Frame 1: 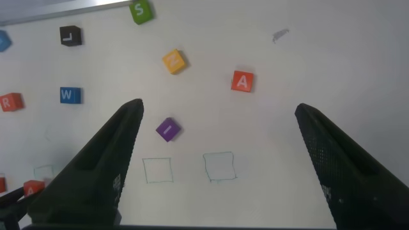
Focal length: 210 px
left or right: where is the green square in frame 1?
left
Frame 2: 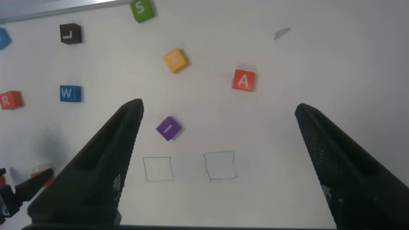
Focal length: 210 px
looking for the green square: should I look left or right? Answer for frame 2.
left
